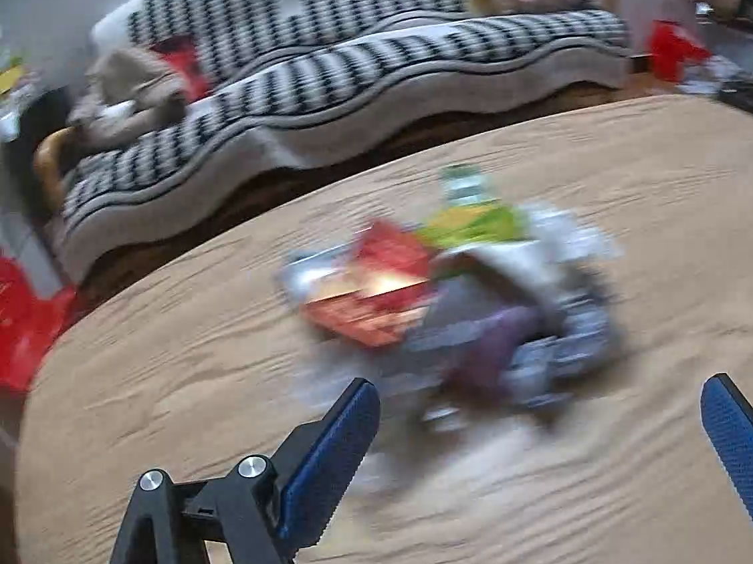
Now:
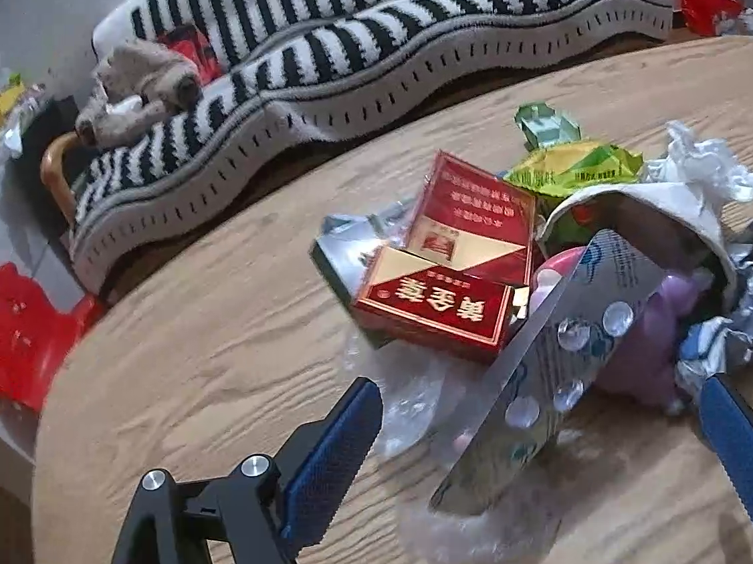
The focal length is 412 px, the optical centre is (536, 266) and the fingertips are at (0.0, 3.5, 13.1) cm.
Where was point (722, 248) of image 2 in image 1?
[550, 291]
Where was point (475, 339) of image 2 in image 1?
[370, 343]
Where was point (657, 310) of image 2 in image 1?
[493, 332]
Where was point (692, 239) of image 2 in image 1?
[527, 284]
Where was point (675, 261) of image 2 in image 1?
[515, 298]
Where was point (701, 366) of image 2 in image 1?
[521, 373]
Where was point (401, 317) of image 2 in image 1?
[332, 323]
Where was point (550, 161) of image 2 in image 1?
[451, 219]
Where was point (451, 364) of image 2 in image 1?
[367, 354]
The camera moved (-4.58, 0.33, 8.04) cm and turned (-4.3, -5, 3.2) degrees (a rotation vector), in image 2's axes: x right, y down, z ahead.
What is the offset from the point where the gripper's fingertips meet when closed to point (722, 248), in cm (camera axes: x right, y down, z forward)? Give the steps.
In image 1: (550, 291)
Lens distortion: too large to triangulate
Depth by eye ≈ 15.2 cm
Right of the camera ≈ 7.4 cm
Down from the camera ≈ -0.7 cm
Offset = (right, down, depth) − fingertips = (7.4, -0.7, 15.2) − (0.0, 3.5, 13.1) = (7.4, -4.2, 2.1) cm
Would the fingertips close on that exact spot? no
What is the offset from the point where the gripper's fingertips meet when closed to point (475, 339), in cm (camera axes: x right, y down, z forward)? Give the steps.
In image 1: (370, 343)
Lens distortion: too large to triangulate
Depth by eye ≈ 14.0 cm
Right of the camera = (x − centre x) × depth ÷ focal length = (475 − 536) × 14.0 ÷ 412 = -2.1 cm
Down from the camera = (y − centre y) × depth ÷ focal length = (339 − 266) × 14.0 ÷ 412 = 2.5 cm
Offset = (right, down, depth) − fingertips = (-2.1, 2.5, 14.0) − (0.0, 3.5, 13.1) = (-2.1, -1.0, 0.9) cm
Would the fingertips close on that exact spot? maybe
